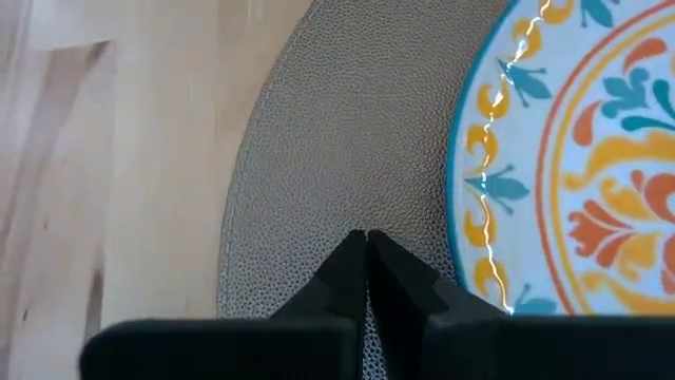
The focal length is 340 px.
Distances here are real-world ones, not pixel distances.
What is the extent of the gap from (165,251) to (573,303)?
0.423 feet

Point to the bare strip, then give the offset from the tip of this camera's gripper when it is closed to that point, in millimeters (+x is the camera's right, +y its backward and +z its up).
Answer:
(348,190), offset (-7, -5, 18)

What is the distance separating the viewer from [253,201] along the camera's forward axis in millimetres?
119

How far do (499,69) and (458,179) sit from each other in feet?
0.123

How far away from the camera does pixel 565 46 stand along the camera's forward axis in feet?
0.342

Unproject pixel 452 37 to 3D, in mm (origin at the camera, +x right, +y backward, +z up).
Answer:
(42, -124, 56)

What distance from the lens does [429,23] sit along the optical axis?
0.414ft

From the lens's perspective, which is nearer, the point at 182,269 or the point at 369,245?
the point at 369,245

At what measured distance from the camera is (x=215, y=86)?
0.135 metres

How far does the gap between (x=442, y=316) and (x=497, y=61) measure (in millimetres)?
82

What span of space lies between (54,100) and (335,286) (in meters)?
0.156

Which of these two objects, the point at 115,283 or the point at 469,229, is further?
the point at 115,283

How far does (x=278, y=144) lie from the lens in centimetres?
12.2

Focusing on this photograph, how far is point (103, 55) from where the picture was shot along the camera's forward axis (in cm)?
14.7

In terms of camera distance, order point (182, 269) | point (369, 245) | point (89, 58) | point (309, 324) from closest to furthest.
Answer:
point (309, 324) < point (369, 245) < point (182, 269) < point (89, 58)

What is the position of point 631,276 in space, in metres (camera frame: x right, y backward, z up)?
(0.079, -0.091, -0.023)

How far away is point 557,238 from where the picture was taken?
0.094m

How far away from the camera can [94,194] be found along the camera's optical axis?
133 millimetres
